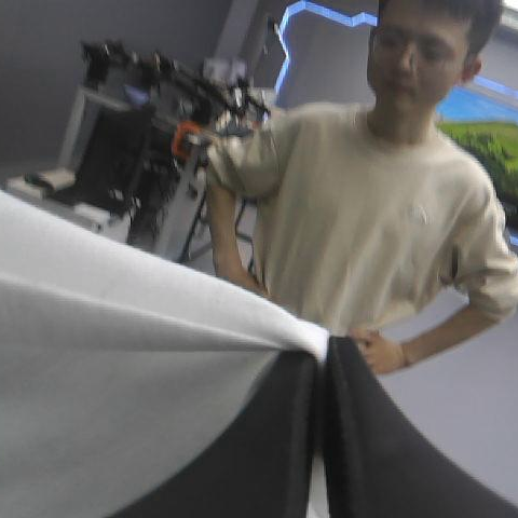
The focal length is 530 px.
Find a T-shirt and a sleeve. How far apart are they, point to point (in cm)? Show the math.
T-shirt: pixel (371, 223), depth: about 95.9 cm
Sleeve: pixel (486, 269), depth: about 99.4 cm
Gap across the image: about 23.2 cm
Depth gap = 99.4 - 95.9 = 3.5 cm
Straight-line distance = sqrt(gap across the image^2 + depth gap^2) = sqrt(23.2^2 + 3.5^2) = 23.5 cm
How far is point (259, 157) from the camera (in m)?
1.062
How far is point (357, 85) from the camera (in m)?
4.843
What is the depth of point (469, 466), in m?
2.530
